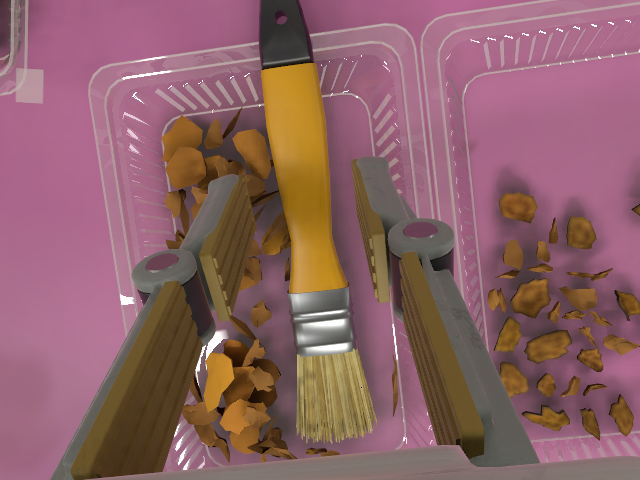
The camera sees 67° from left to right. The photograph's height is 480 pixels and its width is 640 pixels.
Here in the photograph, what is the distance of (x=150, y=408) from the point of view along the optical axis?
0.10 metres

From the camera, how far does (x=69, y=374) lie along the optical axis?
0.24 meters

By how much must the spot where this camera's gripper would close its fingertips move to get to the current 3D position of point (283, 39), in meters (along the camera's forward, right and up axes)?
(0.016, -0.007, 0.069)

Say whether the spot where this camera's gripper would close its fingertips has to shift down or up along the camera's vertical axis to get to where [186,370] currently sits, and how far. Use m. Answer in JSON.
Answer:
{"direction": "down", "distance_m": 0.041}

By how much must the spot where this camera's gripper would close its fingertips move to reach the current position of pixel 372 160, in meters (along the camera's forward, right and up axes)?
(0.001, 0.025, 0.020)

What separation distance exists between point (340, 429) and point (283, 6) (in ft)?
0.59

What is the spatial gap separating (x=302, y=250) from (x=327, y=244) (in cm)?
1.1

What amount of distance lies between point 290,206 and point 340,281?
1.51 inches

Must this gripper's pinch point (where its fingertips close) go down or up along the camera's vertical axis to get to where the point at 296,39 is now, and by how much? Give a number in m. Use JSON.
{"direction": "up", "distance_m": 0.069}

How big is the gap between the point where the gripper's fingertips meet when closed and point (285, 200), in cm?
3.0

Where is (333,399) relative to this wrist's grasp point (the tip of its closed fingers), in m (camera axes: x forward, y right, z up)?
(0.046, 0.013, -0.079)

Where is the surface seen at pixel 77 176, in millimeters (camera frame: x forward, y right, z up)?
(233, -116, 30)

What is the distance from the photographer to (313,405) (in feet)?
0.72

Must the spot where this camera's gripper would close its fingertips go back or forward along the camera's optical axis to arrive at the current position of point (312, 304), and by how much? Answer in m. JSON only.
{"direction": "forward", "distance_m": 0.036}

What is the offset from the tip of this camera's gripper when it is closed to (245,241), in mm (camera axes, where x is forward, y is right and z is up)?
(3, -20, -9)

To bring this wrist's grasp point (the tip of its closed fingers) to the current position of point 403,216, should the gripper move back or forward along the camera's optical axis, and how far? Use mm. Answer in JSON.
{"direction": "back", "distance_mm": 35}

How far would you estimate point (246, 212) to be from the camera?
178mm

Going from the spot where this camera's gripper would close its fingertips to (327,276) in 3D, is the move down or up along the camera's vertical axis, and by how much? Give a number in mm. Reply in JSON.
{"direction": "down", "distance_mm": 24}

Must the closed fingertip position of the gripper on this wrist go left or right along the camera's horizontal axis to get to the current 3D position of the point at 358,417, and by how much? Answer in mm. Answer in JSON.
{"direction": "right", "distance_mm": 24}

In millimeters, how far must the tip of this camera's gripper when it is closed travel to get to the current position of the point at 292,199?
29
